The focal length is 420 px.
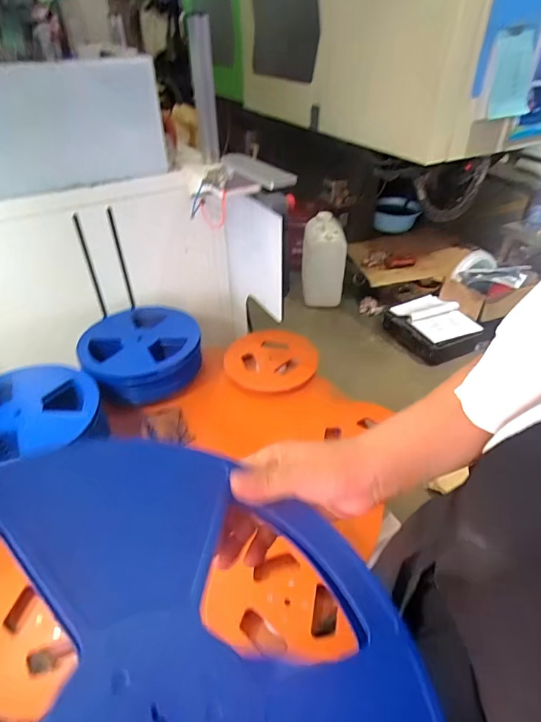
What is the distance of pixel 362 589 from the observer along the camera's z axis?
0.285 meters

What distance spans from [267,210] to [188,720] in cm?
105.1

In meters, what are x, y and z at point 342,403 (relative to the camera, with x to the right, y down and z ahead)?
(0.180, 0.106, 1.057)

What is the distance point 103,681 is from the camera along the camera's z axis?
0.649ft

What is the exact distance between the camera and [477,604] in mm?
257

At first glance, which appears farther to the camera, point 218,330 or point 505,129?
point 505,129

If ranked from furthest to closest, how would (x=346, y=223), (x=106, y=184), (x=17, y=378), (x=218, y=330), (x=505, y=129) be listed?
(x=346, y=223) → (x=505, y=129) → (x=218, y=330) → (x=106, y=184) → (x=17, y=378)

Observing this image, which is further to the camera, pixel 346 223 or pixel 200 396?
pixel 346 223

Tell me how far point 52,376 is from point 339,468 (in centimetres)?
88.8

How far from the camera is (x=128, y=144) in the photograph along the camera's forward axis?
3.745 ft

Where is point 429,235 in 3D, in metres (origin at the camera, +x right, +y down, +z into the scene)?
(1.014, -0.801, 2.703)

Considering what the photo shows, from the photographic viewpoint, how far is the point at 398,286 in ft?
7.682

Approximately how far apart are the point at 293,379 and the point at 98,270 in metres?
0.653

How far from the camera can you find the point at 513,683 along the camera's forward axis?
225mm

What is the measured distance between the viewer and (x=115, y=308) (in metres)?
1.325

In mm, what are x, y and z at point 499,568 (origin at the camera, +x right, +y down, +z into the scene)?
(135, 122, 249)

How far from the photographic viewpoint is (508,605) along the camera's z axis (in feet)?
0.781

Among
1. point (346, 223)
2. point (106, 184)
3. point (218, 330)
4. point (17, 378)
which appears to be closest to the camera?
point (17, 378)

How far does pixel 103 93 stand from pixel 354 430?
3.323ft

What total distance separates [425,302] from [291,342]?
1167 mm

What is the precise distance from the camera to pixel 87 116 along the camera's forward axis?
1.081m

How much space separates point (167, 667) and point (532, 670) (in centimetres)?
18.6

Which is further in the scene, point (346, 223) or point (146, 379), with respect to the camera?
point (346, 223)
